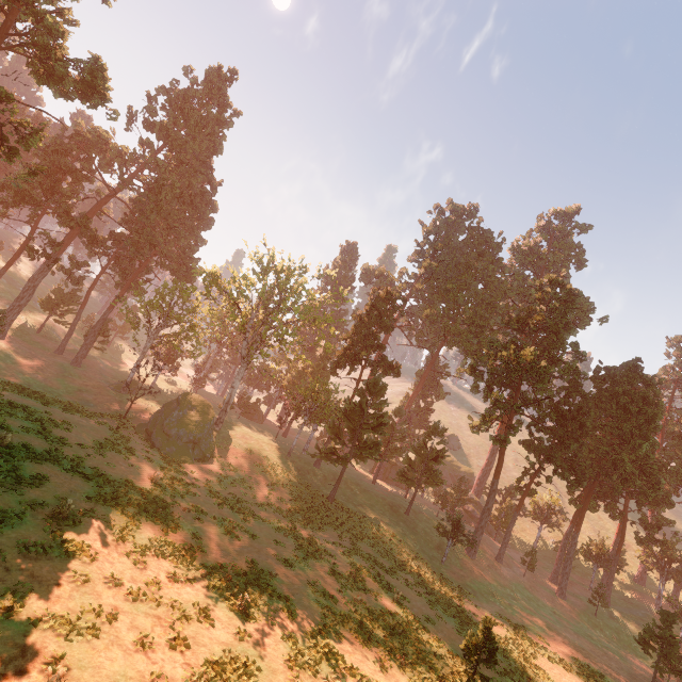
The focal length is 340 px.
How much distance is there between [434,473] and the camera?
3803 cm

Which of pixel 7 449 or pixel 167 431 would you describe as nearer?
pixel 7 449

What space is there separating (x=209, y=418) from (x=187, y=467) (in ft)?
19.9

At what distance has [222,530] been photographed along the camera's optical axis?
2172 cm

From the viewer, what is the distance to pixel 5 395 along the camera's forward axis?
79.6 ft

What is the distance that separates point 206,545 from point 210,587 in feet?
12.1

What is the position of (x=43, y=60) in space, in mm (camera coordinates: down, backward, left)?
(-18798, -22828, 19939)

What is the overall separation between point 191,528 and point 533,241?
72040 mm

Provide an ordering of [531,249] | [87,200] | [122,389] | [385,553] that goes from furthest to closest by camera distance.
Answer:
[87,200], [531,249], [122,389], [385,553]

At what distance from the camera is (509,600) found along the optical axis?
32719 millimetres

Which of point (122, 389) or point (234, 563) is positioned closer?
point (234, 563)

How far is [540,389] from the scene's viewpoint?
4309 cm

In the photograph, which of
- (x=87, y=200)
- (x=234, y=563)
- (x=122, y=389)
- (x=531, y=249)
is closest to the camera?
(x=234, y=563)

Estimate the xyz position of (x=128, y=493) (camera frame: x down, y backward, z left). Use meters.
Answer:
(8.83, -19.69, 12.27)

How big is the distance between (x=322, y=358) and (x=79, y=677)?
45641 millimetres

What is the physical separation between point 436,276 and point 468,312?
9.13 meters

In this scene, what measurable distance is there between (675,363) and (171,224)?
86487 millimetres

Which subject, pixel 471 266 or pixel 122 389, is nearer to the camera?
pixel 122 389

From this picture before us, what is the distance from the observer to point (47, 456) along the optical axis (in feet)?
62.7

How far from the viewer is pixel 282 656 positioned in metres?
13.8

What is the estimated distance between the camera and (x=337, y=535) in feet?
98.5

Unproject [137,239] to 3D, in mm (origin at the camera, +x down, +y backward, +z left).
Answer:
(-13234, -44344, 26398)

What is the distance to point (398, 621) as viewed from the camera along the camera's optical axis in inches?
808
